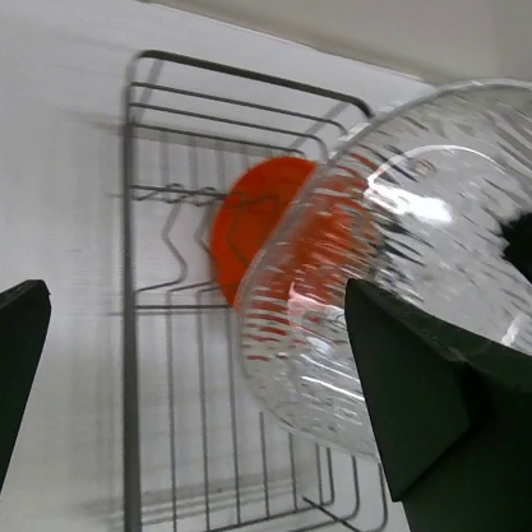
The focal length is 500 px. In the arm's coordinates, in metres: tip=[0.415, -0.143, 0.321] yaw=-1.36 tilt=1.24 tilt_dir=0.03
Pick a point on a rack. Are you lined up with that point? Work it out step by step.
Rack: pixel (137, 306)
Going straight down, the gripper lands at: (33, 356)
Gap right in the image ~ 0.086 m
Gap up in the image ~ 0.046 m
Image right, in the arm's axes = (cos(yaw), sin(yaw)) = (cos(-1.36), sin(-1.36)) = (0.209, -0.978)
Image up, in the arm's axes = (-sin(yaw), cos(yaw)) = (0.978, 0.209)
Move = gap right * image right + gap up * image up = 0.086 * (0.209, -0.978) + 0.046 * (0.978, 0.209) = (0.063, -0.074) m
Target = tip + move = (0.415, -0.143) + (0.063, -0.074) = (0.478, -0.217) m
Distance to move = sqrt(0.063**2 + (-0.074)**2) = 0.097 m
Lined up (within 0.02 m)? 0.097 >= 0.02, so no
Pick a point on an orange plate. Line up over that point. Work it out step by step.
Orange plate: pixel (255, 222)
Going straight down, the gripper lands at: (33, 356)
Gap right in the image ~ 0.176 m
Gap up in the image ~ 0.121 m
Image right, in the arm's axes = (cos(yaw), sin(yaw)) = (cos(-1.36), sin(-1.36)) = (0.209, -0.978)
Image up, in the arm's axes = (-sin(yaw), cos(yaw)) = (0.978, 0.209)
Move = gap right * image right + gap up * image up = 0.176 * (0.209, -0.978) + 0.121 * (0.978, 0.209) = (0.155, -0.147) m
Target = tip + move = (0.415, -0.143) + (0.155, -0.147) = (0.570, -0.290) m
Distance to move = sqrt(0.155**2 + (-0.147)**2) = 0.214 m
Lined up before moving (within 0.02 m)? 0.214 >= 0.02, so no
